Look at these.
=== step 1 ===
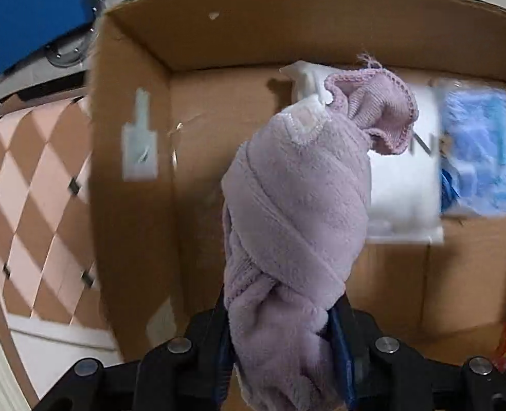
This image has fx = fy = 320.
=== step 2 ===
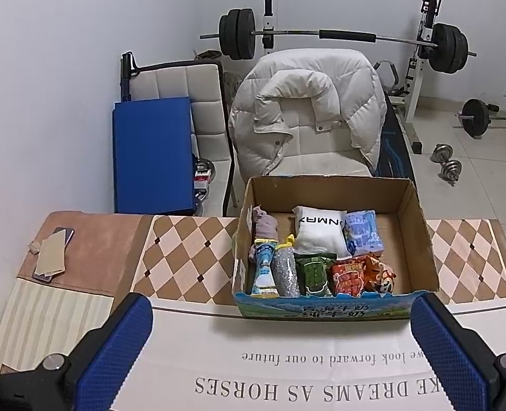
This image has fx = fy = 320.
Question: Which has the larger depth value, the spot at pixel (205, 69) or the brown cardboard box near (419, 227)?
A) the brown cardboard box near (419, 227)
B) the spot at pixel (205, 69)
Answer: B

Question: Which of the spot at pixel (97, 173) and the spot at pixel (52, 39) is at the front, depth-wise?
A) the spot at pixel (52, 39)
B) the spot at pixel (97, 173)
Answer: A

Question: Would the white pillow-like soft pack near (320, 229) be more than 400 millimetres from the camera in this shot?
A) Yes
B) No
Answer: A

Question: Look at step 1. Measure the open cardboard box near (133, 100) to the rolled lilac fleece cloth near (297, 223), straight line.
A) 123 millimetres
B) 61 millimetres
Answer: A

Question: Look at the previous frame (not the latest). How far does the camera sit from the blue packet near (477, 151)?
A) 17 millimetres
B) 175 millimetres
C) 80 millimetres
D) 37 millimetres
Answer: B

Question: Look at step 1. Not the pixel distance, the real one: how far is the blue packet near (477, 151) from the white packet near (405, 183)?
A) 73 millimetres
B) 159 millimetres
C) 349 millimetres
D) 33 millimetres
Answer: A

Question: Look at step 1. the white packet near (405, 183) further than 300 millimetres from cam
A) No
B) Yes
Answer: A

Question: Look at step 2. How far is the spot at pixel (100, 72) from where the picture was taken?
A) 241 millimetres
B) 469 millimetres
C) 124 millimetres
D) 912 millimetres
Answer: D

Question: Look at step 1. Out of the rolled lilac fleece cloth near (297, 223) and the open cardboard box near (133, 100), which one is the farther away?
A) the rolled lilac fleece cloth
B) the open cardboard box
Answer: B

